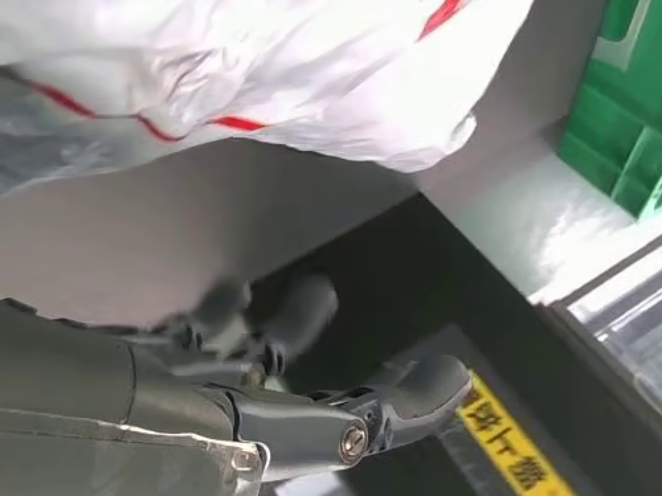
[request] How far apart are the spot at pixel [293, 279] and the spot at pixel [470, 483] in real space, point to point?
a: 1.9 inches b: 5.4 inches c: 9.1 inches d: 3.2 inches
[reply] b
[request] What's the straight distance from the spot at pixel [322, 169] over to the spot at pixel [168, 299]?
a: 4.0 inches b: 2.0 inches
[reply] a
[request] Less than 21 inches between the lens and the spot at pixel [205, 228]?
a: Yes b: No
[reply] a
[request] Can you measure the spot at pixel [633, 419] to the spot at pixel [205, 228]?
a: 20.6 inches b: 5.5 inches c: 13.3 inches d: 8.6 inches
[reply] d
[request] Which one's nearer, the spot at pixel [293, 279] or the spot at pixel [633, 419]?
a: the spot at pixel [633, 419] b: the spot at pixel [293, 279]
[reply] a
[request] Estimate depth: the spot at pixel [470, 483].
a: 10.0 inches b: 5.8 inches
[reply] a
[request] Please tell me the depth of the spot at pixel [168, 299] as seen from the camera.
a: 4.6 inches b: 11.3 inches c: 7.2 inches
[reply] b
